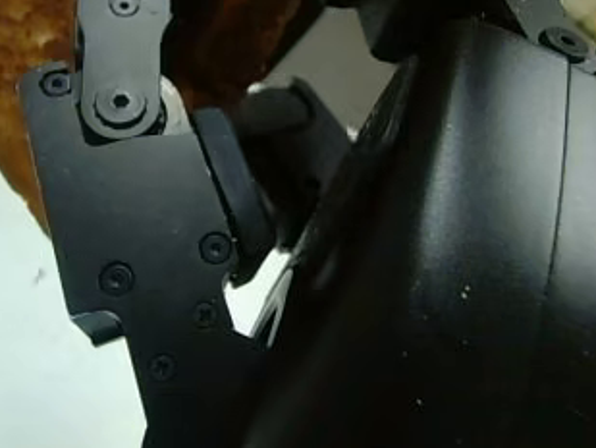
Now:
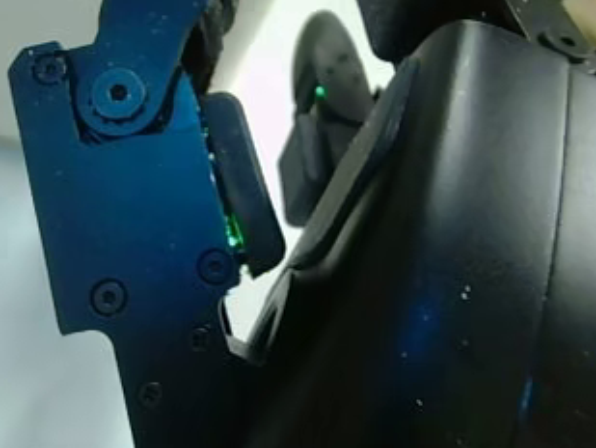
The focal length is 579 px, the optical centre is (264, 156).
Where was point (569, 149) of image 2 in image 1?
on the gripper
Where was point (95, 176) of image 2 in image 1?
moved
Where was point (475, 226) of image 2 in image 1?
on the gripper
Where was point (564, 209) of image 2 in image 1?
on the gripper
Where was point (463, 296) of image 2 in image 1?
on the gripper
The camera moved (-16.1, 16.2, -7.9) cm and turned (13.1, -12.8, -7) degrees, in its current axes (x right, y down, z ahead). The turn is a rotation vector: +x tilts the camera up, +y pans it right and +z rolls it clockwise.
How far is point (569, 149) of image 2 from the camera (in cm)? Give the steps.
Same point in image 1: it moves with the camera, so can't triangulate
Depth by eye ≈ 6.9 cm
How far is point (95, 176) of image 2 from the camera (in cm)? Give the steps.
Same point in image 1: it moved, so can't triangulate
Depth by eye ≈ 7.2 cm
